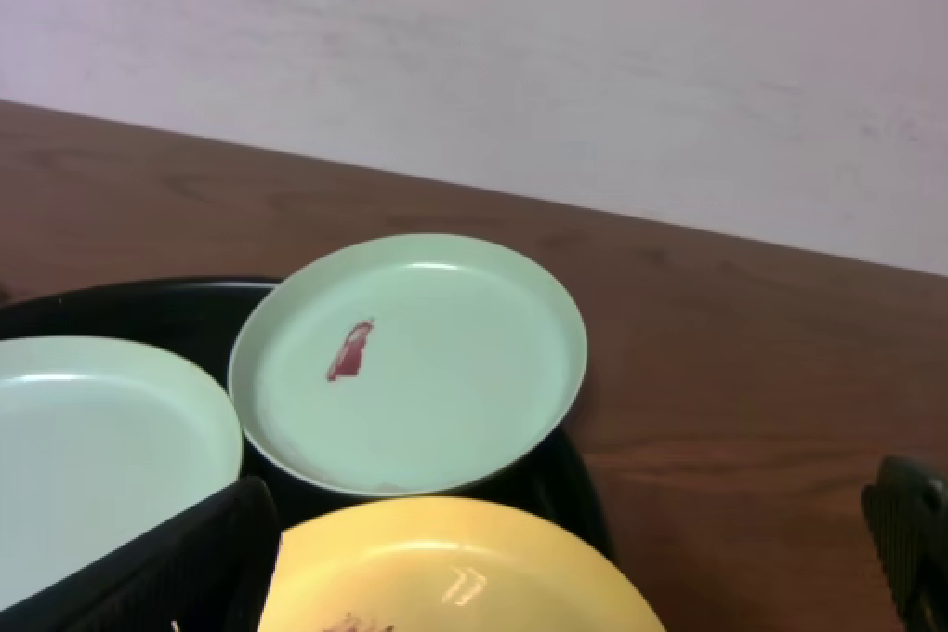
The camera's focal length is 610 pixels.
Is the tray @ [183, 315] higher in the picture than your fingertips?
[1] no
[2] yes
2
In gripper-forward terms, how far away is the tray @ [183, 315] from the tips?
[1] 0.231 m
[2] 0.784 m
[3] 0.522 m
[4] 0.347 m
1
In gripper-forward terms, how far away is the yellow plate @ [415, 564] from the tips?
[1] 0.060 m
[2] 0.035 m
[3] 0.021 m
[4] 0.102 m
4
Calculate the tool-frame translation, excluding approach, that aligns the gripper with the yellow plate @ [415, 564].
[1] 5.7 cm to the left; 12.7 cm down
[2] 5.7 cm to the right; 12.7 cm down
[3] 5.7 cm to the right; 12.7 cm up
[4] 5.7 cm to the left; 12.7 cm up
1
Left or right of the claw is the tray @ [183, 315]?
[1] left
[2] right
1
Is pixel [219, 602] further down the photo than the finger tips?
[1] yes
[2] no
1
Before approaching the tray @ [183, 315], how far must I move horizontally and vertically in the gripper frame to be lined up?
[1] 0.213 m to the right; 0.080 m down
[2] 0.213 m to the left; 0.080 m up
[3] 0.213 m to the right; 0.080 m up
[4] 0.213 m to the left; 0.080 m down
4
